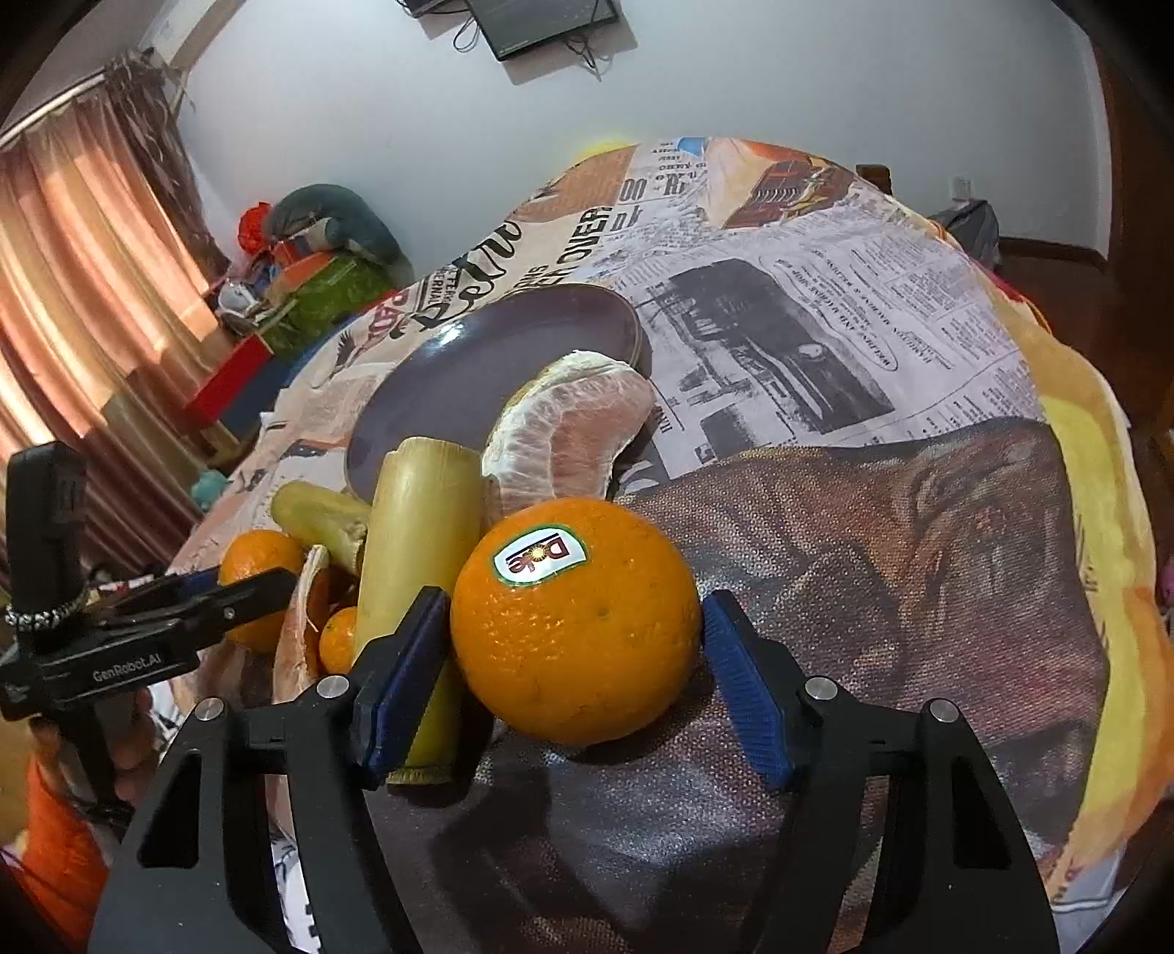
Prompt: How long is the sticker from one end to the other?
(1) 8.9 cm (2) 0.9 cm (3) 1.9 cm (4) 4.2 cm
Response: (3) 1.9 cm

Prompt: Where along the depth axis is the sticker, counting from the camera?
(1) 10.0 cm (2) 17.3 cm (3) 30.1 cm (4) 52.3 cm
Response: (1) 10.0 cm

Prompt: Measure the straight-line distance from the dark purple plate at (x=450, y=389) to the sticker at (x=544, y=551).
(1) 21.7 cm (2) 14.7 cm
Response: (1) 21.7 cm

